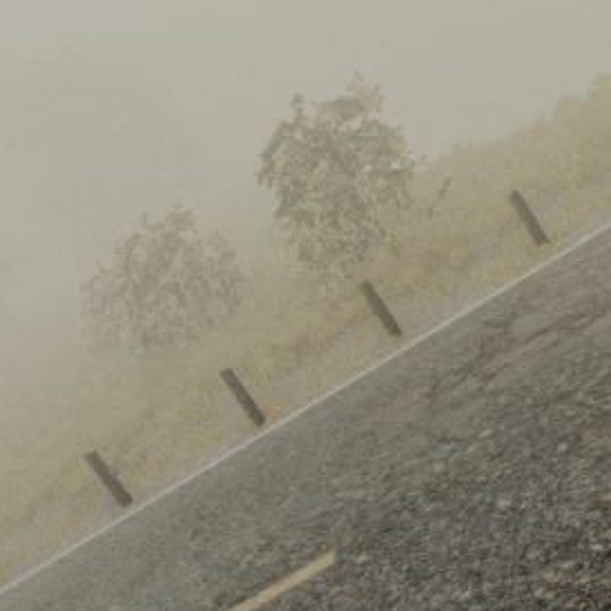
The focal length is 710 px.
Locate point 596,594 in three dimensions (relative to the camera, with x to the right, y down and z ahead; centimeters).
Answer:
(191, 181, 492)

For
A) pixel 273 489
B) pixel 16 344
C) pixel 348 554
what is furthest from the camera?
pixel 16 344

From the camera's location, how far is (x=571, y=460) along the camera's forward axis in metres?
6.01

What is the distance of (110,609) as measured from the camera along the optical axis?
8986 mm

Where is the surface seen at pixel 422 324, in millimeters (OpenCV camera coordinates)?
(1803, 207, 10947)

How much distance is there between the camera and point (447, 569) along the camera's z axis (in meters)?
5.97

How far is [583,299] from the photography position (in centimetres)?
804

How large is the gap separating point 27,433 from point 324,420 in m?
12.0

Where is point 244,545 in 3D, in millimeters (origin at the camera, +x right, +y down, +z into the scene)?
(-607, 2431, 8272)

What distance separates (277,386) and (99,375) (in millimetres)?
9941

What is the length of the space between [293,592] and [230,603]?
817 millimetres

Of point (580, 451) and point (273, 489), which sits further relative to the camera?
point (273, 489)

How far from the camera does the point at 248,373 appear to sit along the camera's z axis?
14.2m

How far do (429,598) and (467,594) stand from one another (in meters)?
0.34

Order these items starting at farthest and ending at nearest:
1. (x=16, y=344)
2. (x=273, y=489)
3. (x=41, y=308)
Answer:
(x=41, y=308) > (x=16, y=344) > (x=273, y=489)

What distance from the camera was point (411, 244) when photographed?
13.5 meters

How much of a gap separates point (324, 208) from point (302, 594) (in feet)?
29.9

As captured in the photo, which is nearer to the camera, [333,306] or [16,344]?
[333,306]

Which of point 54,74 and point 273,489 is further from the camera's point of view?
point 54,74

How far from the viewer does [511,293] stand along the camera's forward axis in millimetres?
9483
